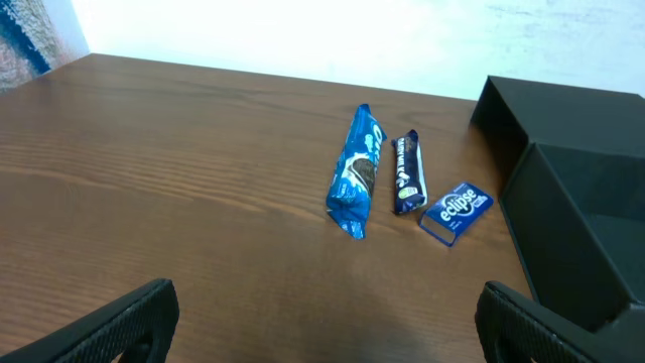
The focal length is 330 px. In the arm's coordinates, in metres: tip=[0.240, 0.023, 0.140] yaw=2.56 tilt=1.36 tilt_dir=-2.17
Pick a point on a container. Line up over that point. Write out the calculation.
Container: pixel (578, 218)
Going straight down, the gripper lands: below the image
Gap right in the image ≈ 0.194 m
Gap up in the image ≈ 0.119 m
Image right, in the arm's axes = (cos(yaw), sin(yaw)) = (cos(2.56), sin(2.56)) = (-0.836, 0.549)
Image up, in the arm's axes = (-sin(yaw), cos(yaw)) = (-0.549, -0.836)
Move = gap right × image right + gap up × image up = 0.194 × (-0.836, 0.549) + 0.119 × (-0.549, -0.836) = (-0.228, 0.007) m
New position = tip + move = (0.240, 0.023) + (-0.228, 0.007) = (0.012, 0.030) m
Distance to move = √((-0.228)² + 0.007²) = 0.228 m
Lined up to begin with (within 0.02 m)? 0.228 ≥ 0.02, so no
